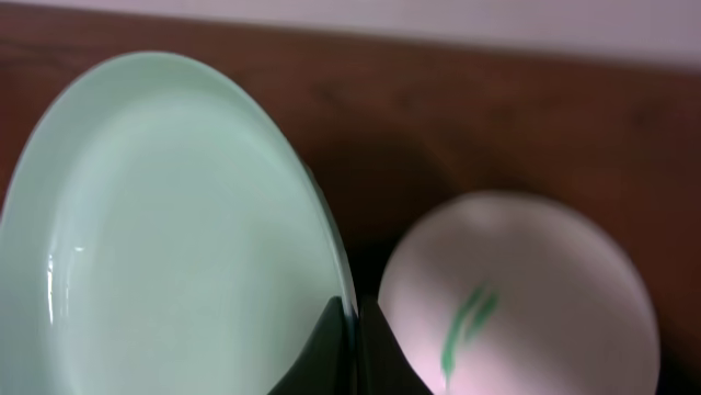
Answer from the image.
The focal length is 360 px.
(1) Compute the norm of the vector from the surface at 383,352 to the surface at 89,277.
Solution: roughly 15.0 cm
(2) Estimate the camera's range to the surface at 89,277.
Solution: 15.4 cm from the camera.
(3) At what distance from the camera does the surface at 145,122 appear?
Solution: 13.7 cm from the camera.
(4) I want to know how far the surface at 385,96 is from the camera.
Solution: That's 40.5 cm.
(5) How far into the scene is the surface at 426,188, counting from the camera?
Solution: 34.8 cm or so.
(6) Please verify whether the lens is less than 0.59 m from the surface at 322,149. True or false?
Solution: true
